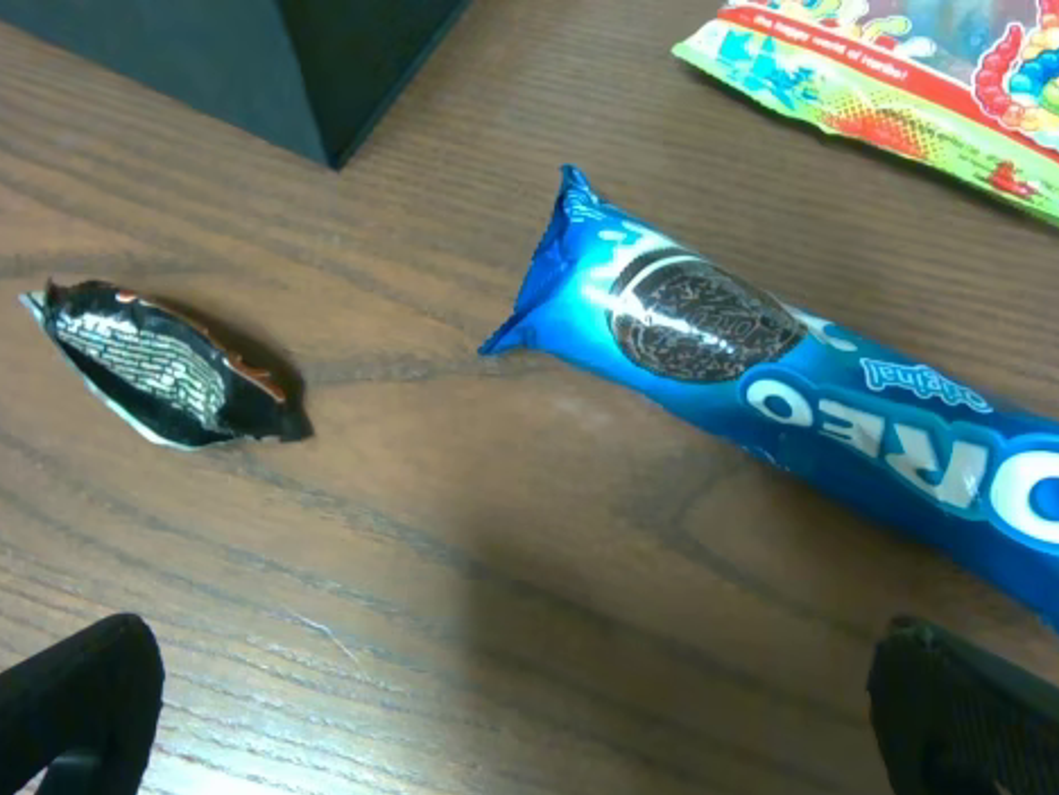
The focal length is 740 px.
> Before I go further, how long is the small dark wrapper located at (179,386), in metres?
0.072
